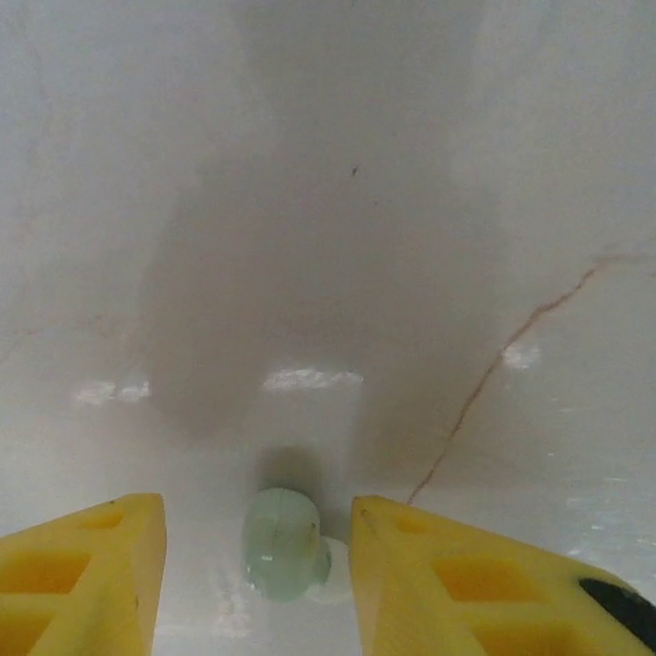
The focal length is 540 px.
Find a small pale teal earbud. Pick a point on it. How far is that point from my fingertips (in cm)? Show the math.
Where the fingertips would meet: at (257, 520), depth ≈ 9.4 cm
Small pale teal earbud: at (284, 544), depth ≈ 9.2 cm
Ahead = object depth - fingertip depth = 9.2 - 9.4 = -0.2 cm
Right of the fingertips ≈ 0.5 cm
Down from the fingertips ≈ 0.4 cm
Distance = √(ahead² + right² + down²) = √((-0.2)² + 0.5² + 0.4²) = 0.7 cm
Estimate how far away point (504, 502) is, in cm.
9.7
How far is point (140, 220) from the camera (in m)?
0.083
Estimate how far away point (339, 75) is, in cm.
6.9
